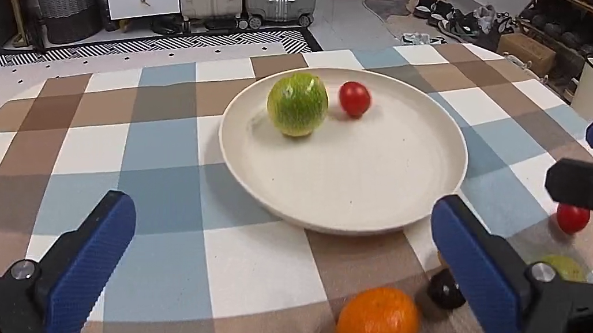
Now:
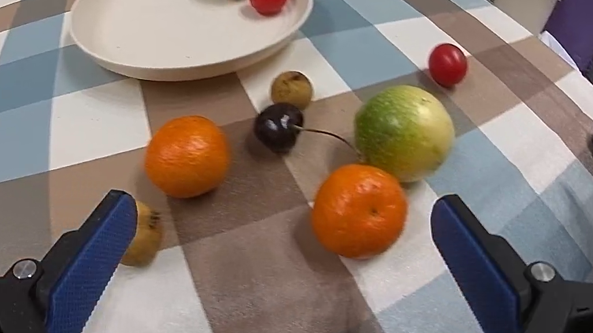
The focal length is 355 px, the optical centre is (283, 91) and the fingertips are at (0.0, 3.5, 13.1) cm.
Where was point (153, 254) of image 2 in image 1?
out of view
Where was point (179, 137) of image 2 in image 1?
[383, 314]
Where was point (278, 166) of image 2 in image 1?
[445, 323]
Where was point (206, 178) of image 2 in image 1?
out of view
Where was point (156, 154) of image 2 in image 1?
[358, 327]
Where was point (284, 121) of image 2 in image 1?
[459, 287]
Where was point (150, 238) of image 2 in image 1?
out of view
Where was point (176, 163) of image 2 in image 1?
out of view
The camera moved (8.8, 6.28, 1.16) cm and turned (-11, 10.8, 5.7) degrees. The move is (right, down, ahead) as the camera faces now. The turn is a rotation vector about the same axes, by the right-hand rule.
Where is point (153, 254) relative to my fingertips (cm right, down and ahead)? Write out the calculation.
Same point in image 1: out of view, so can't triangulate
Depth ≈ 15.9 cm
Right of the camera ≈ -6.6 cm
Down from the camera ≈ 8.4 cm
Offset = (right, down, depth) − fingertips = (-6.6, 8.4, 15.9) − (0.0, 3.5, 13.1) = (-6.6, 4.9, 2.8) cm
Is that point where the fingertips would close? no
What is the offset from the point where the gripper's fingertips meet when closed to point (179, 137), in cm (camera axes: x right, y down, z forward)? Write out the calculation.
Same point in image 1: (383, 314)
Lens distortion: too large to triangulate
Depth ≈ 18.0 cm
Right of the camera ≈ -5.5 cm
Down from the camera ≈ 2.4 cm
Offset = (right, down, depth) − fingertips = (-5.5, 2.4, 18.0) − (0.0, 3.5, 13.1) = (-5.5, -1.1, 4.9) cm
Is that point where the fingertips would close? no
